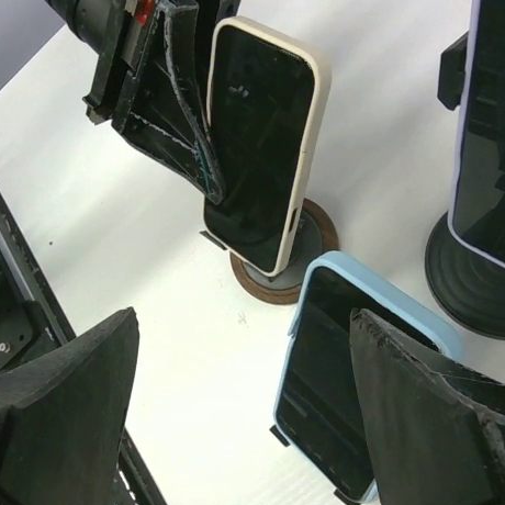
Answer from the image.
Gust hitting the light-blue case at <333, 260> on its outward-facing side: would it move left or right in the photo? left
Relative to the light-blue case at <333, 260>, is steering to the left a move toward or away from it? away from
